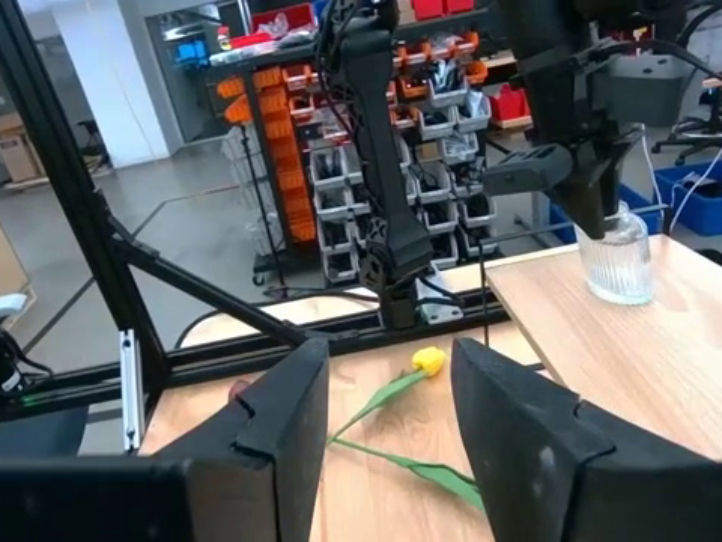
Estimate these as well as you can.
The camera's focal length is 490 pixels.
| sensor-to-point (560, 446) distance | 6.2 cm |
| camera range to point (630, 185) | 308.0 cm |
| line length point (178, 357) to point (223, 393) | 10.9 cm |
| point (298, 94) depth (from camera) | 224.0 cm |
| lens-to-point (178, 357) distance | 71.6 cm |
